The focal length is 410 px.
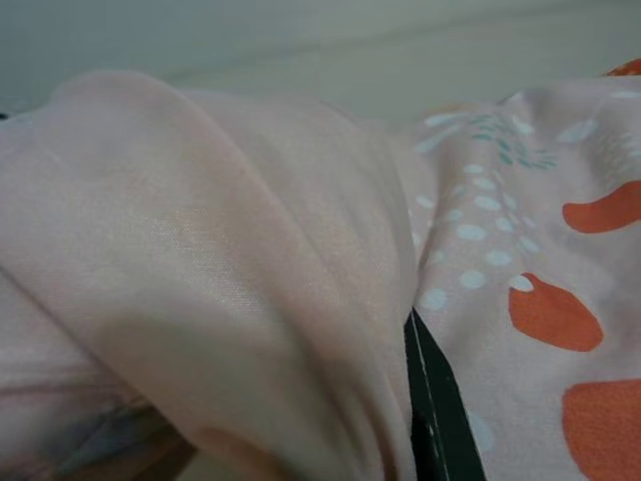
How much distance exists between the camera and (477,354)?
0.093 meters

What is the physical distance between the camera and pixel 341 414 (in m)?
0.066

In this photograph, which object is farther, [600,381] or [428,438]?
[600,381]

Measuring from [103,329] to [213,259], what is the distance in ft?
0.064

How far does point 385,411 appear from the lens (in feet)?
0.213

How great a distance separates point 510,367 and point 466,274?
0.025 metres

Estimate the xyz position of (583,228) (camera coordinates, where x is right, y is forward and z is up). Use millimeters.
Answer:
(84, 130, 3)

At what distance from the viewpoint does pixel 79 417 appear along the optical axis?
7.0cm

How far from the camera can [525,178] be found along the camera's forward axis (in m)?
0.147

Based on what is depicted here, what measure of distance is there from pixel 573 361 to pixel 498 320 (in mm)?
19

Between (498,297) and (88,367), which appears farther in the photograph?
(498,297)

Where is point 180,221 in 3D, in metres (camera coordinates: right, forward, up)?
(-0.024, 0.068, 0.003)

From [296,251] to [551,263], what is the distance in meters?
0.090

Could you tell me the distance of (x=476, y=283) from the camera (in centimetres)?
10.4

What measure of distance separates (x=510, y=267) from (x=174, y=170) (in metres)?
0.088

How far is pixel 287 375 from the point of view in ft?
0.213

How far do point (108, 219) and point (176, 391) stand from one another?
0.097ft

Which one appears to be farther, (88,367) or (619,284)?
(619,284)

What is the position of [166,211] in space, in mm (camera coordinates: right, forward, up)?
(-26, 68, 4)

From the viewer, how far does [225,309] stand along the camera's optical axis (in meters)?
0.064

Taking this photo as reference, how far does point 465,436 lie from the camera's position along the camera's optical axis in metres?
0.066
